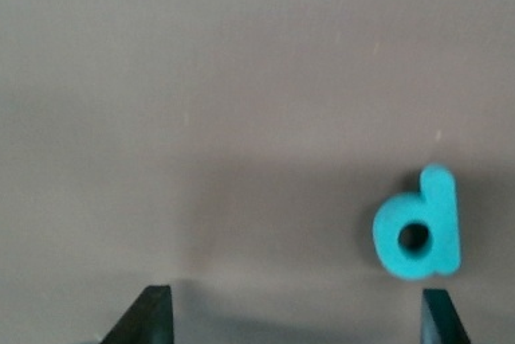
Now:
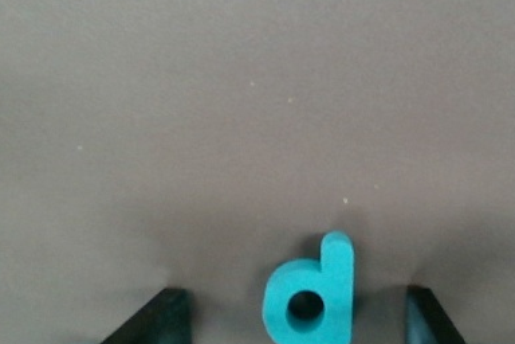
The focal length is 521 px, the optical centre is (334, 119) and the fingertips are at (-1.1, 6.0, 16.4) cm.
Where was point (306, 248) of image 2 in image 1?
[406, 183]
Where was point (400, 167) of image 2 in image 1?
[487, 95]
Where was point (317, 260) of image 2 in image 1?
[419, 193]
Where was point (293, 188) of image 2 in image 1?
[387, 129]
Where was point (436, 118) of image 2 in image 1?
out of view
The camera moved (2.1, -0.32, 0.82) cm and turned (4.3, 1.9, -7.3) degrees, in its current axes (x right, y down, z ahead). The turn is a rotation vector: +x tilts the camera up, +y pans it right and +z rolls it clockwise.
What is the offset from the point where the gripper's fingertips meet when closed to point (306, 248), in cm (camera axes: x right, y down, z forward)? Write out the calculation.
Match in image 1: (406, 183)
Lens distortion: small
Corrected for the turn = (406, 183) rotated by (-4.3, -1.9, 7.3) degrees = (378, 230)
Shift in x = 378 - 306 = 72 px
Pixels from centre = 378 - 334 = 44 px
Depth = (focal length × move right - pixels from centre × move ahead) / shift = (521 × 2.1 - 44 × 0.82) / 72 = (1094.1 - 36.08) / 72 = 1058.02 / 72 = 14.7 cm
Right of the camera = (x - centre x) × depth / focal length = (306 - 334) × 14.7 / 521 = -0.8 cm
Down from the camera = (y - centre y) × depth / focal length = (248 - 119) × 14.7 / 521 = 3.6 cm
From the fingertips = (right, down, depth) - fingertips = (-0.8, 3.6, 14.7) - (-1.1, 6.0, 16.4) = (0.3, -2.4, -1.7) cm
Would closing now pinch that exact spot? no
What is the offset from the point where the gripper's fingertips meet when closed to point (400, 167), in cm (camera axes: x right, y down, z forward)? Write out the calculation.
Match in image 1: (487, 95)
Lens distortion: small
Corrected for the turn = (487, 95) rotated by (-4.3, -1.9, 7.3) degrees = (468, 152)
Shift in x = 468 - 400 = 68 px
Pixels from centre = 468 - 334 = 134 px
Depth = (focal length × move right - pixels from centre × move ahead) / shift = (521 × 2.1 - 134 × 0.82) / 68 = (1094.1 - 109.88) / 68 = 984.22 / 68 = 14.5 cm
Right of the camera = (x - centre x) × depth / focal length = (400 - 334) × 14.5 / 521 = 1.8 cm
Down from the camera = (y - centre y) × depth / focal length = (167 - 119) × 14.5 / 521 = 1.3 cm
From the fingertips = (right, down, depth) - fingertips = (1.8, 1.3, 14.5) - (-1.1, 6.0, 16.4) = (2.9, -4.7, -1.9) cm
Would closing now pinch that exact spot? no
